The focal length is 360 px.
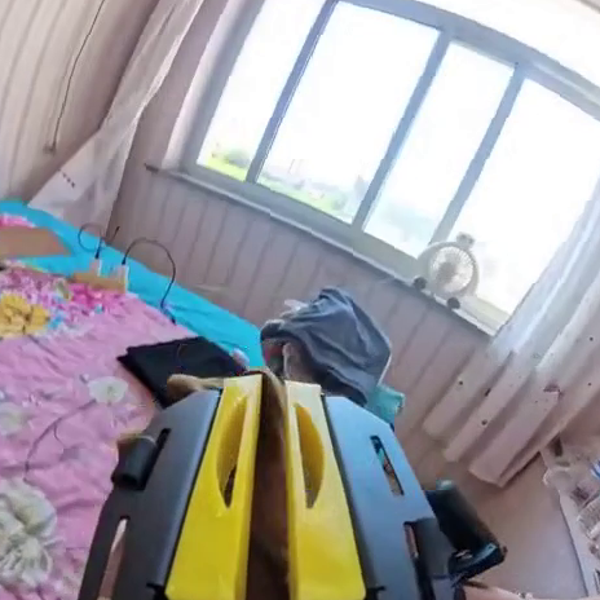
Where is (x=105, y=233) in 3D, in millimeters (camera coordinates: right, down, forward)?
(-1117, -428, 1948)

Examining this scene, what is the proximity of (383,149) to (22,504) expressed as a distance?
1.92 m

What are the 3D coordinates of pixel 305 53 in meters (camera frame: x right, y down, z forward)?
(0.050, -1.375, 1.815)

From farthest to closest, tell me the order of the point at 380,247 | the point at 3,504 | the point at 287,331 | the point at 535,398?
the point at 380,247, the point at 535,398, the point at 287,331, the point at 3,504

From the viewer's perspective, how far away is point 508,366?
54.53 inches

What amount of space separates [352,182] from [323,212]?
0.686ft

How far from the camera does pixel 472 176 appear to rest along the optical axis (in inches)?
63.28

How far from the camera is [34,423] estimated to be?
52.2cm

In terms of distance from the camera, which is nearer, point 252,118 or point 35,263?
point 35,263

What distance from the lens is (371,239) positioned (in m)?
1.78

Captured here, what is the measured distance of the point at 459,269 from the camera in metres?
1.57

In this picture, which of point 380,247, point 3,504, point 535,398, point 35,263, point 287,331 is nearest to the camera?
point 3,504

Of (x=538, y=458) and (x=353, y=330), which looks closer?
(x=353, y=330)

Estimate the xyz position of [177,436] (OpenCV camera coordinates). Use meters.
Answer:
(-0.032, 0.034, 0.086)

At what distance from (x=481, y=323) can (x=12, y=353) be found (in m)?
1.70

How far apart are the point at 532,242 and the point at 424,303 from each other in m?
0.61

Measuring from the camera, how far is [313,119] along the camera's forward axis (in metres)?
1.85

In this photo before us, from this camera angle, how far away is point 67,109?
1.58 meters

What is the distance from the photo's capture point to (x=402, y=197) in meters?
1.75

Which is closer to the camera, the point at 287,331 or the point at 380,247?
the point at 287,331

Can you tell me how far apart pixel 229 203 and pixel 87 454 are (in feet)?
4.91

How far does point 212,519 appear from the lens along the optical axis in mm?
65

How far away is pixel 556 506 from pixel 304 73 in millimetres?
2330
